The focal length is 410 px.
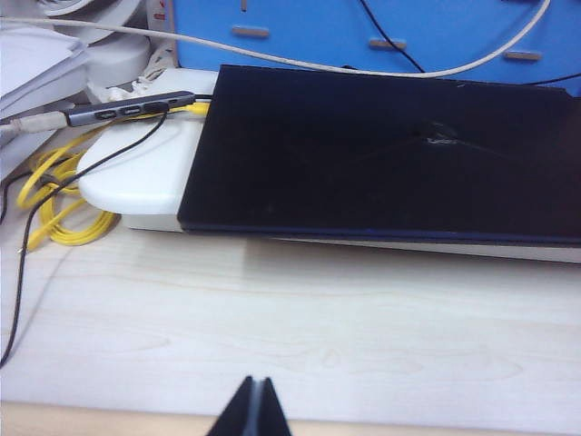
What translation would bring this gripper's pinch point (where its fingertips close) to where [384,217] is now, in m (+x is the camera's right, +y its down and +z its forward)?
(0.059, -0.039, 0.140)

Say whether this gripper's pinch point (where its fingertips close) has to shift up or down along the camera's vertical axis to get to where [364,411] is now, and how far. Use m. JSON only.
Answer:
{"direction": "down", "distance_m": 0.069}

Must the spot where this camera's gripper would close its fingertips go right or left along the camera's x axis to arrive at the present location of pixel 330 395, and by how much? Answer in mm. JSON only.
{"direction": "right", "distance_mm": 28}

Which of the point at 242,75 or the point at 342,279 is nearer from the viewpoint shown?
the point at 342,279

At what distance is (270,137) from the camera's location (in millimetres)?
297

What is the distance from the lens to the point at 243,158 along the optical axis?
0.898 ft

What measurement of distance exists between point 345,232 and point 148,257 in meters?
0.159

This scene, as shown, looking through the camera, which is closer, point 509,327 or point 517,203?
point 517,203

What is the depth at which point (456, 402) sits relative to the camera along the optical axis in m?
0.238

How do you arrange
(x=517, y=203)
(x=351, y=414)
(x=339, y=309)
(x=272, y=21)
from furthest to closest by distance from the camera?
1. (x=272, y=21)
2. (x=339, y=309)
3. (x=517, y=203)
4. (x=351, y=414)

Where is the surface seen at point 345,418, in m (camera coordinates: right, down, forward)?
(0.026, 0.109, 0.227)

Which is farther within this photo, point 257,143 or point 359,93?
point 359,93

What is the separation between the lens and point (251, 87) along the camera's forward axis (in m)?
0.364

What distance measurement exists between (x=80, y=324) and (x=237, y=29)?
343 mm

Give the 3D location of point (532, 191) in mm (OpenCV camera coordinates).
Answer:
(151, -18, 268)

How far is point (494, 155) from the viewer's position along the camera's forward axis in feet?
0.983

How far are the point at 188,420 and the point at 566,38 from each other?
521 mm

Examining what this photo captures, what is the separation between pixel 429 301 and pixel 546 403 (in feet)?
0.291

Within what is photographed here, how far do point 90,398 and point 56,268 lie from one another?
107 millimetres

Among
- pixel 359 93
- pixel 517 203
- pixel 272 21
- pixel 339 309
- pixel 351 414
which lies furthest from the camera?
pixel 272 21

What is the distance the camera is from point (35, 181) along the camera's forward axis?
1.016 feet

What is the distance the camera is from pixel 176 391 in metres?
0.231

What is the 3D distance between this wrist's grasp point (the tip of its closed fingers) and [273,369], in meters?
0.159

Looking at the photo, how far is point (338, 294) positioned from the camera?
11.49 inches

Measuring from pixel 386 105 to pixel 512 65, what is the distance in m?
0.217

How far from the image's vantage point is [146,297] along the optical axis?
0.912ft

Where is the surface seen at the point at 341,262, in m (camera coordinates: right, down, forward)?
(0.033, 0.033, 0.316)
